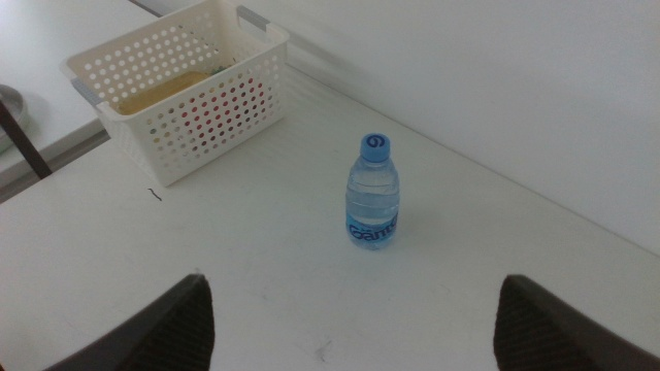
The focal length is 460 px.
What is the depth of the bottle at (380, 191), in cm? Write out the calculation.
Physical span: about 5.9 cm
Opposite edges: (347, 191), (398, 191)
Span in the image = 398 - 347 = 51 px
Distance from the camera = focal length * physical span / span in the image = 460 * 5.9 / 51 = 53.2 cm
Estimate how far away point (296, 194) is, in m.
0.65
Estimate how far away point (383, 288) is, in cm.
55.3
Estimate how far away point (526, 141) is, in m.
0.62
